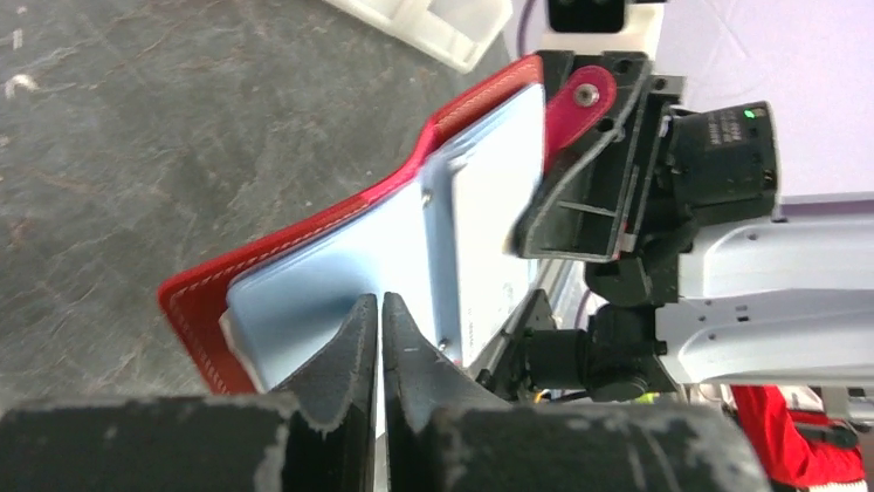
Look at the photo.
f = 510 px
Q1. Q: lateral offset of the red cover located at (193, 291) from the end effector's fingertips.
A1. Left by 43 mm

